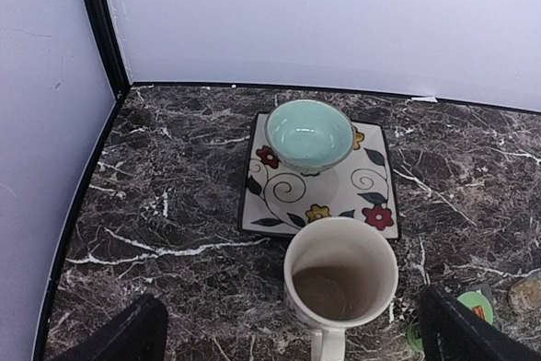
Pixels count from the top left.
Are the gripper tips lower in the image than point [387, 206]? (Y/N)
Y

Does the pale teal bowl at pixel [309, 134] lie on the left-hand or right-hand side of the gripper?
right

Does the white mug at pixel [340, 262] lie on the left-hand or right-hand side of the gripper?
right

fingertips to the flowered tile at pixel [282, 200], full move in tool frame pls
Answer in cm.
left by 0.9 cm; down by 14.6 cm; forward by 28.6 cm

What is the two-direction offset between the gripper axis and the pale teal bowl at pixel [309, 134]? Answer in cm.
right by 2.9 cm; down by 8.1 cm

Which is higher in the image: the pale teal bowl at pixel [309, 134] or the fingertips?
the pale teal bowl at pixel [309, 134]

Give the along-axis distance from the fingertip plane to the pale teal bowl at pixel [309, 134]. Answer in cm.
35.3 cm

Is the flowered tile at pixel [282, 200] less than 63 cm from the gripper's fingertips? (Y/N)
Y

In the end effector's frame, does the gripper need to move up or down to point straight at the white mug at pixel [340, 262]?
down

